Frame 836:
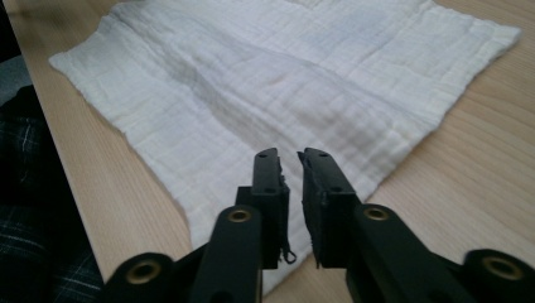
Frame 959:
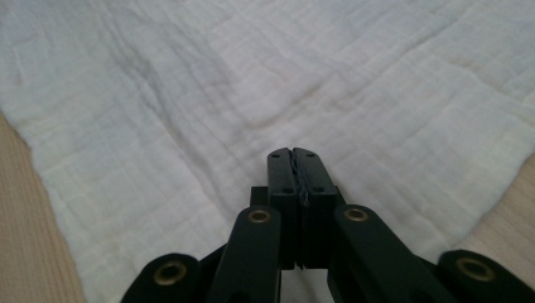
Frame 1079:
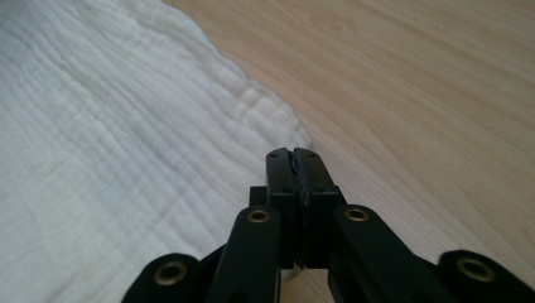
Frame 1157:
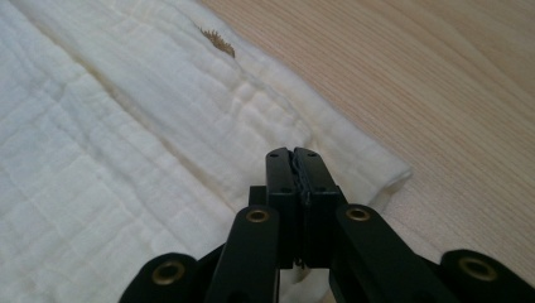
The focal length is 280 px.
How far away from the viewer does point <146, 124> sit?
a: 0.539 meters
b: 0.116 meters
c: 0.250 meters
b
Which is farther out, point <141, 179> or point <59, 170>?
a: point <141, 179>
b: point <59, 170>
b
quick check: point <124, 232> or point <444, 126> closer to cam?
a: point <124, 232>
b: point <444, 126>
a
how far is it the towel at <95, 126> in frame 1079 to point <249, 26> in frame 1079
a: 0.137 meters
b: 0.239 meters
a
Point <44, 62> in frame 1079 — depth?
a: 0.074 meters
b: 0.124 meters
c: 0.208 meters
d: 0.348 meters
c
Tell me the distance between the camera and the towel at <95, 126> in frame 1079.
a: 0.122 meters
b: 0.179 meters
b
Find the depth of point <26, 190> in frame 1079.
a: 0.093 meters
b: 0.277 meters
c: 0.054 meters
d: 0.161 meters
d
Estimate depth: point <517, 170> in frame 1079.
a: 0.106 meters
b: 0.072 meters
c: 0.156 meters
c
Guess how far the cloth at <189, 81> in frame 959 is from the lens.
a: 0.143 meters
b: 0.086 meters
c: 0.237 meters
a
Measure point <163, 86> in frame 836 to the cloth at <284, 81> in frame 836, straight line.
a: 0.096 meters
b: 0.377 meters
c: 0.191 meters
a
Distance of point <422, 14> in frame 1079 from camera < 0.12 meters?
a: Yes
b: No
b
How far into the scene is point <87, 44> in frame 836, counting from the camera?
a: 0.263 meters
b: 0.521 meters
a
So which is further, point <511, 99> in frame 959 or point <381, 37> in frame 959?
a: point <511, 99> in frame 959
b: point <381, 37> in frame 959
b
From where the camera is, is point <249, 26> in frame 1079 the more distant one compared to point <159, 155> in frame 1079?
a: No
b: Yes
b
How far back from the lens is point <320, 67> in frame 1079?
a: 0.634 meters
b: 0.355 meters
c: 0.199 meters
c
